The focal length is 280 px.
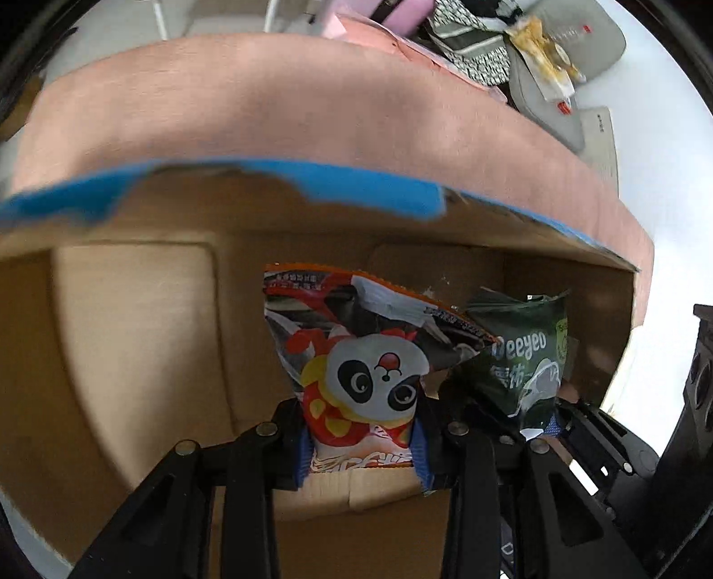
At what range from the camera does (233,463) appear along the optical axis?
5.8 centimetres

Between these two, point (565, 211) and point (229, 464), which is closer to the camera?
point (229, 464)

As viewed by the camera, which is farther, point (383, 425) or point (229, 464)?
point (383, 425)

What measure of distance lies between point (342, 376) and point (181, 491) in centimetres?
6.1

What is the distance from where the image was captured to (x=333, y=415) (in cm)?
8.4

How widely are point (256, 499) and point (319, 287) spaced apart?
0.07 meters

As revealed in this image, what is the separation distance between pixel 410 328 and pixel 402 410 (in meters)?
0.03

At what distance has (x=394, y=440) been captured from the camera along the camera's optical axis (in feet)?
0.28

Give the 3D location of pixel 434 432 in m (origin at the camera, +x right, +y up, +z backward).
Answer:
(0.025, -0.045, -0.077)

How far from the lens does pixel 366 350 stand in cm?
8.6

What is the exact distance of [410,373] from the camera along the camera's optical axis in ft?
0.28

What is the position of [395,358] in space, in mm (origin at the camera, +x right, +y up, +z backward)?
(12, -22, -86)

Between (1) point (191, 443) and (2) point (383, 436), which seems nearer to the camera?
(1) point (191, 443)

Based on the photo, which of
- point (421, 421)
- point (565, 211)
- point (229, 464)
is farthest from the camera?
point (565, 211)

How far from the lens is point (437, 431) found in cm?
7.7

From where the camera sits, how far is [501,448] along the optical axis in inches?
2.72

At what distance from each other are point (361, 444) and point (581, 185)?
1.001 feet

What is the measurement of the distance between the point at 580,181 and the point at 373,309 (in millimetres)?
279

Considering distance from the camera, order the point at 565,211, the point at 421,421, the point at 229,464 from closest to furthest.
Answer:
1. the point at 229,464
2. the point at 421,421
3. the point at 565,211

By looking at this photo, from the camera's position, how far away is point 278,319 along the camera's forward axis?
0.09 meters

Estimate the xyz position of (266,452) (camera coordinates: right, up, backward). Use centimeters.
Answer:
(-2.6, -4.7, -6.8)

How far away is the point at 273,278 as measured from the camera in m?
0.09
